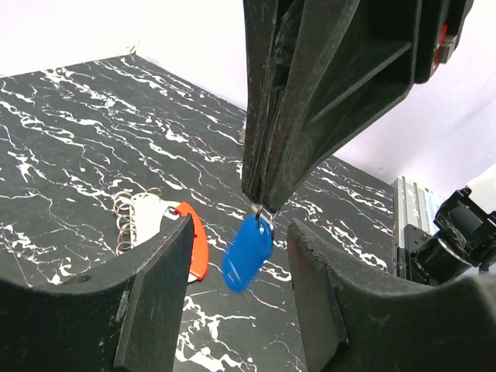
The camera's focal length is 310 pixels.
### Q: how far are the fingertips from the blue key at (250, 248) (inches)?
0.7 in.

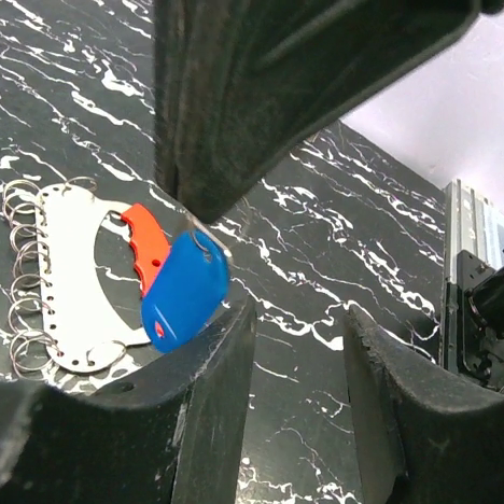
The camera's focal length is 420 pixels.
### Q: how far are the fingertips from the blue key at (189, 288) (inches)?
1.9 in.

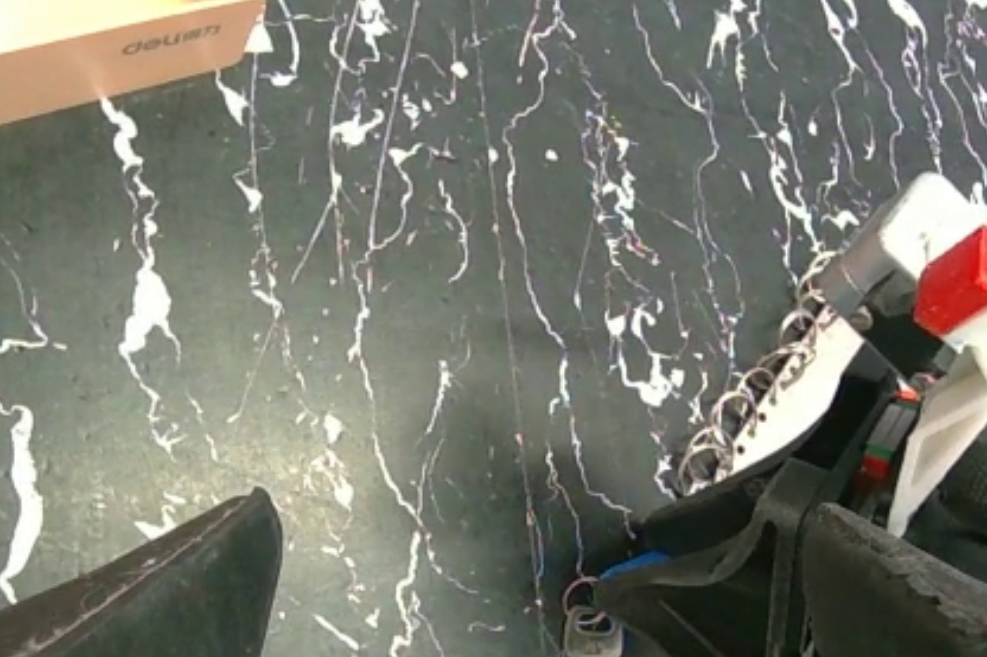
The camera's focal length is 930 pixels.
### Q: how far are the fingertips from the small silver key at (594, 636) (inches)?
8.0 in.

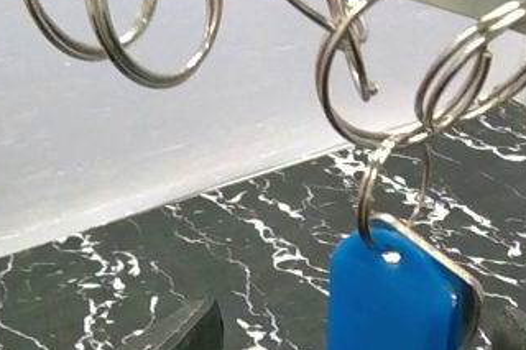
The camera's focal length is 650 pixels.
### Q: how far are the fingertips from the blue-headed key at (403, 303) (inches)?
2.0 in.

